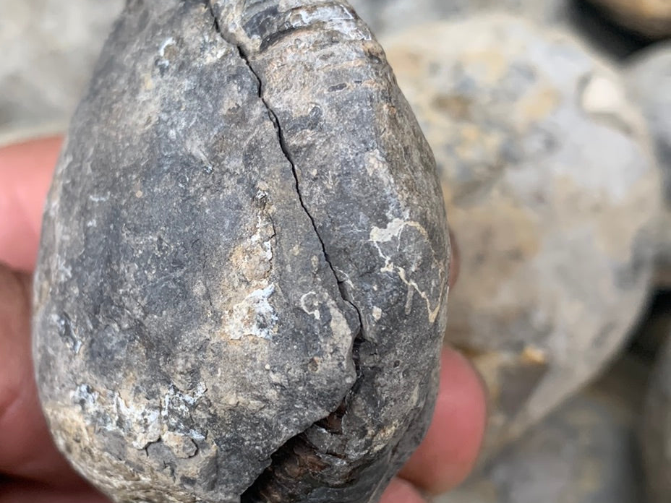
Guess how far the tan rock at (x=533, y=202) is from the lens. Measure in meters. Around 0.218 m.
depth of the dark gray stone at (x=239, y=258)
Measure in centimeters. Around 14.1 cm.
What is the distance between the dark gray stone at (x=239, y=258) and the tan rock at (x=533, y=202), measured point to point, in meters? Around 0.093 m.
